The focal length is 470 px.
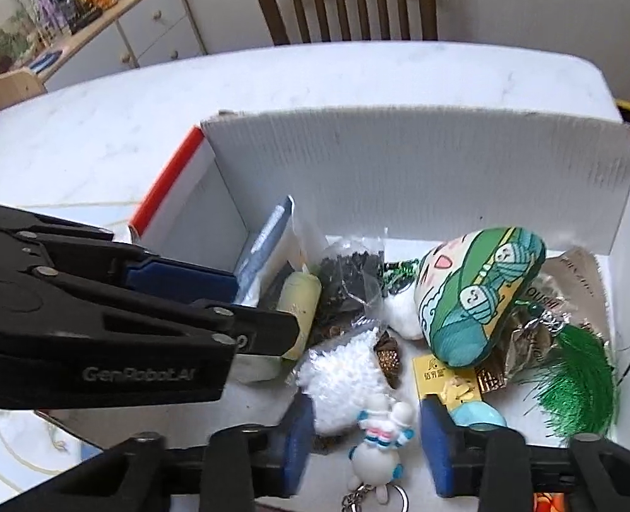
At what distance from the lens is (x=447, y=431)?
99 mm

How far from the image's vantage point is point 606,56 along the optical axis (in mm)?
1019

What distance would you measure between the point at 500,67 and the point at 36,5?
1.251 meters

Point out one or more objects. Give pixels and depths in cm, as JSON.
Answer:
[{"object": "white corrugated box", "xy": [423, 150], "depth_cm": 27.2}, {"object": "small white figure keychain", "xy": [382, 450], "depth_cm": 21.8}, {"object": "yellow carton", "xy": [445, 377], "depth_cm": 22.7}, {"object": "pale marble table", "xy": [309, 81], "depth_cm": 52.2}, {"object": "pale yellow-green tube", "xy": [300, 295], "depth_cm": 27.1}, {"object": "green-and-cream plush", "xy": [473, 295], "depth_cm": 21.3}]

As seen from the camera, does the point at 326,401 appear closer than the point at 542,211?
Yes

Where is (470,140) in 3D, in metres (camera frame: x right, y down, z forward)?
(0.087, -0.067, 0.255)

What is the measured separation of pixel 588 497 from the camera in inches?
2.37

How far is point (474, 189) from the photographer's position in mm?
281

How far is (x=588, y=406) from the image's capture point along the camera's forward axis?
0.683 feet

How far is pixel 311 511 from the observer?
0.744 feet

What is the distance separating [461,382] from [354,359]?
60 millimetres

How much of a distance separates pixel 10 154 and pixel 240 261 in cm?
59.9

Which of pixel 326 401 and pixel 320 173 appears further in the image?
pixel 320 173

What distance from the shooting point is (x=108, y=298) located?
0.423 feet

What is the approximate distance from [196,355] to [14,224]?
0.322 feet

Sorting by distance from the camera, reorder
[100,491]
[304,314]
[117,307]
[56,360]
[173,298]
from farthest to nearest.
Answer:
[304,314] > [173,298] > [117,307] > [56,360] > [100,491]

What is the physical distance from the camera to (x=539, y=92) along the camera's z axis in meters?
0.418

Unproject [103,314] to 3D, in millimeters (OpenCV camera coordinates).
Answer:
(-56, 14, 116)
